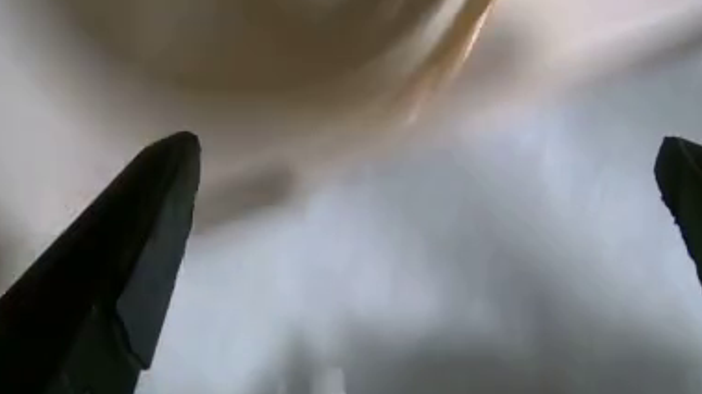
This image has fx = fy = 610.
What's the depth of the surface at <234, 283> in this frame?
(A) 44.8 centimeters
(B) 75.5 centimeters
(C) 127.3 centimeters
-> B
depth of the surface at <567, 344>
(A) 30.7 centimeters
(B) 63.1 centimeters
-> B
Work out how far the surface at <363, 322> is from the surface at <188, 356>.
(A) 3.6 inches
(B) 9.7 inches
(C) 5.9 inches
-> B
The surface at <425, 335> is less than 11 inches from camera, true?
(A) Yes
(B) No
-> B
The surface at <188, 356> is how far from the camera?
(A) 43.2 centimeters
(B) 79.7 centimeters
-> B
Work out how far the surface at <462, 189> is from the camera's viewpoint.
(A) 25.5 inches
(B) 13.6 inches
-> A
